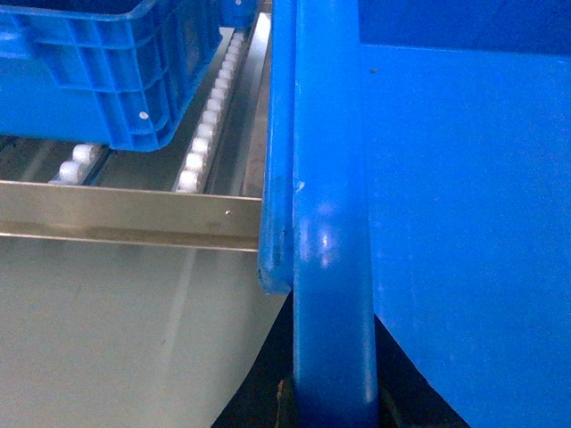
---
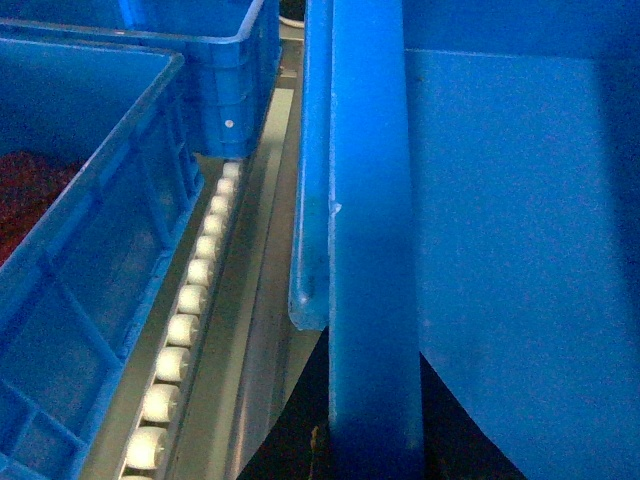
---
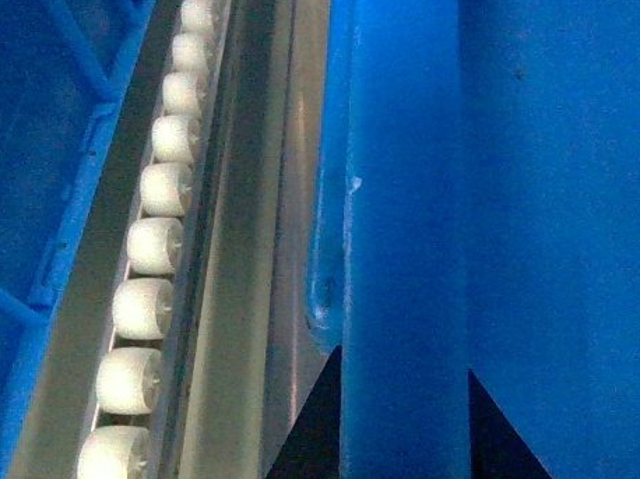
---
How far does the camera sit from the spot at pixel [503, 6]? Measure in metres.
0.278 metres

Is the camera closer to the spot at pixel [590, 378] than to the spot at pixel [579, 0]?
Yes

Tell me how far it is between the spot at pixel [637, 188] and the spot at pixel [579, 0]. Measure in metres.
0.103 metres

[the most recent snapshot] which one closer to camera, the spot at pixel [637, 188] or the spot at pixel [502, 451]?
The spot at pixel [502, 451]

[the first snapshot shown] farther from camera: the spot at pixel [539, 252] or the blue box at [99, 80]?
The blue box at [99, 80]

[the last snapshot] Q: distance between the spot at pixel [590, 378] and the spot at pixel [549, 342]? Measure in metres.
0.020 metres

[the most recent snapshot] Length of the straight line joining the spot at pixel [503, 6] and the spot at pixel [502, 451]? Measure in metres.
0.263 metres

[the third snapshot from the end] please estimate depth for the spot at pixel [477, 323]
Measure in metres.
0.224 metres

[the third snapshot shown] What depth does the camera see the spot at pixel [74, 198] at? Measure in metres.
0.308 metres

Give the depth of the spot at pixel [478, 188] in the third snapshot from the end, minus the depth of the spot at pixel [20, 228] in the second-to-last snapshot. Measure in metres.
-0.159 metres

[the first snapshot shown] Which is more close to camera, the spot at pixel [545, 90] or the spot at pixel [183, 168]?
The spot at pixel [545, 90]

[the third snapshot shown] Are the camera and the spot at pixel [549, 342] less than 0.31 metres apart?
Yes

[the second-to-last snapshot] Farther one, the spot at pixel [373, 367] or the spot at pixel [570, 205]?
The spot at pixel [570, 205]

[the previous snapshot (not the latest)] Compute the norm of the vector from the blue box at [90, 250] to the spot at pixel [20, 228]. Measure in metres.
0.189 metres

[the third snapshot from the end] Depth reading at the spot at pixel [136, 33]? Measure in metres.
0.361 metres

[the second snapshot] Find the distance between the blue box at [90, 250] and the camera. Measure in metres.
0.290 metres

